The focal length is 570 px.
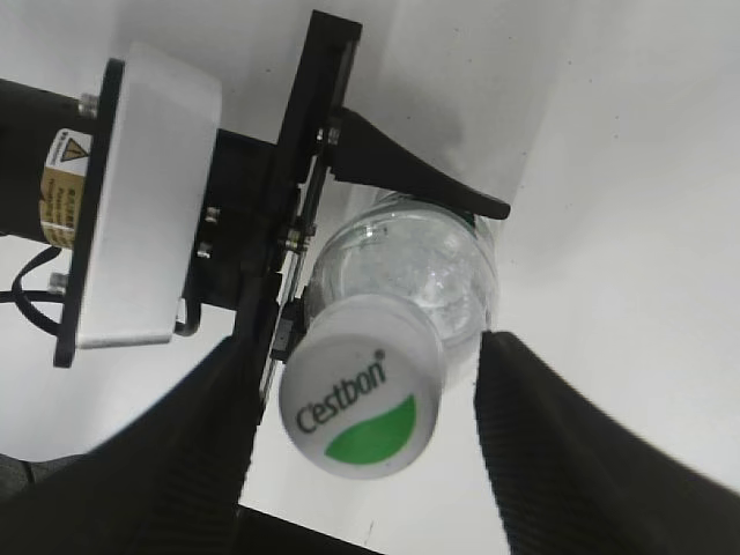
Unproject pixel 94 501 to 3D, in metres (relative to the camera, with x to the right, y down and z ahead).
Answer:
(-0.032, 0.028, 0.065)

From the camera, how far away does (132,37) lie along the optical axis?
28.4cm

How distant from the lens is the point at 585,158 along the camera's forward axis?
0.844 feet

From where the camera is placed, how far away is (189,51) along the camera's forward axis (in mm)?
280

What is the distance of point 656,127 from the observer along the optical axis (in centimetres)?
24.8

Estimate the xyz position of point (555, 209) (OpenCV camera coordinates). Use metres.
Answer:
(0.086, -0.022, 0.266)

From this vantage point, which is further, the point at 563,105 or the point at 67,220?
the point at 563,105

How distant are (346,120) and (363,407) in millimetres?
120

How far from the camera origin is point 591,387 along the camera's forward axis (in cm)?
28.7

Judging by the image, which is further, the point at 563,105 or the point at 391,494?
the point at 391,494

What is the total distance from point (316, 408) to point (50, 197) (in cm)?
13.9

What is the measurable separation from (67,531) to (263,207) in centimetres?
13.9

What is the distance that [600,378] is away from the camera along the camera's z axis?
285 millimetres

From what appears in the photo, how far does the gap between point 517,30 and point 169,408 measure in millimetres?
222

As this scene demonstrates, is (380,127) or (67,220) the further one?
(380,127)

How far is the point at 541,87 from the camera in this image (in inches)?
9.94

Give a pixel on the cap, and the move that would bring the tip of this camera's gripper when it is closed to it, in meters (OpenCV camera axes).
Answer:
(362, 386), offset (-0.001, -0.001, -0.013)

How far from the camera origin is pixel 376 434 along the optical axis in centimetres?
10.9
